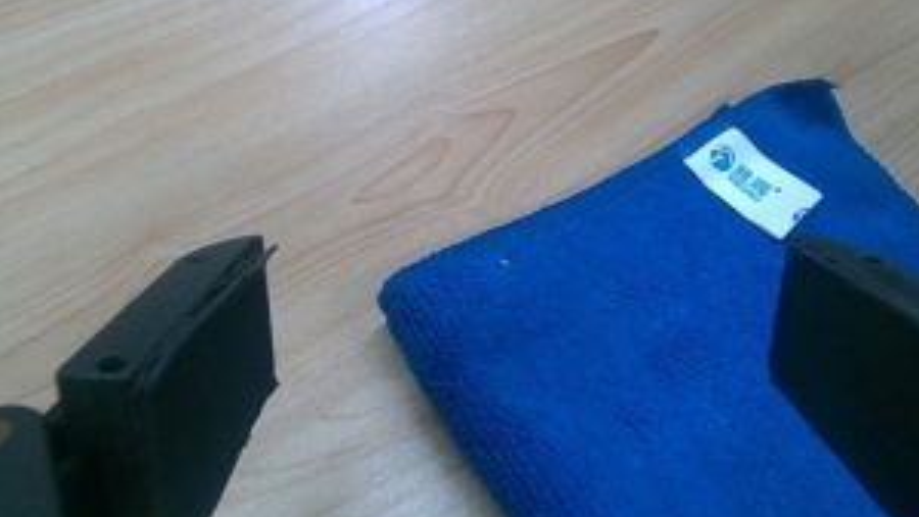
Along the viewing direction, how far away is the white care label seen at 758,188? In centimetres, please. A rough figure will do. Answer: Looks like 19 centimetres.
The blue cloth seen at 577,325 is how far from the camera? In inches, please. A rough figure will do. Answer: About 7 inches from the camera.
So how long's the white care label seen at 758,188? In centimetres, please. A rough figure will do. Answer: 3 centimetres, roughly.
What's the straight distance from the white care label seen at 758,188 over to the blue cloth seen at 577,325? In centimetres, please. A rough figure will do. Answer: About 7 centimetres.
